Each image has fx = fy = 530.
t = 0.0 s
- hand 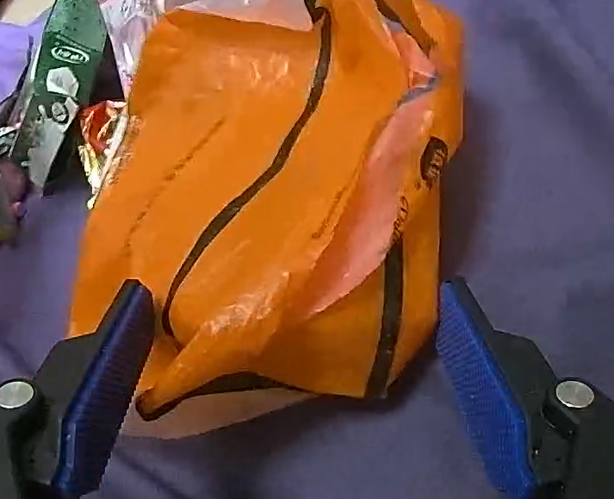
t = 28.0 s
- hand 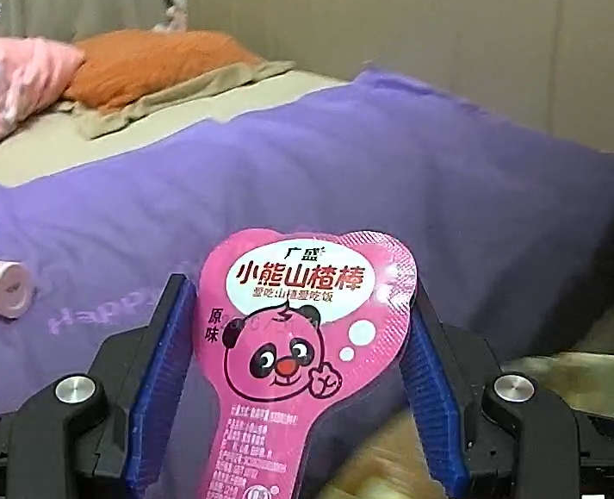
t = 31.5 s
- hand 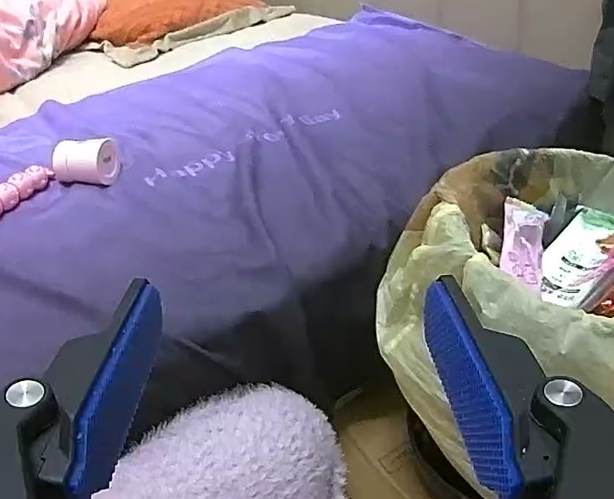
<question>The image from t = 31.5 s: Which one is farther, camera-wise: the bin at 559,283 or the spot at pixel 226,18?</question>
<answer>spot at pixel 226,18</answer>
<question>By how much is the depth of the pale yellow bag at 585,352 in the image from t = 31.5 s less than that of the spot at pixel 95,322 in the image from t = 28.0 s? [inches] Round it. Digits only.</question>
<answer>7</answer>
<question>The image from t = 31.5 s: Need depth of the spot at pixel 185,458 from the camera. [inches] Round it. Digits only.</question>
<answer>14</answer>
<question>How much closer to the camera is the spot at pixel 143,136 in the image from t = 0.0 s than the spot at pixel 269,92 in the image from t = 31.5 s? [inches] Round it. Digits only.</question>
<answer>23</answer>
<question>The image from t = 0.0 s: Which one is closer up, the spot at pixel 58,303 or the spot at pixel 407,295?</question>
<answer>spot at pixel 407,295</answer>
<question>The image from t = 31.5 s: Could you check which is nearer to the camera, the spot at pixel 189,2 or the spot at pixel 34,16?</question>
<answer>spot at pixel 34,16</answer>
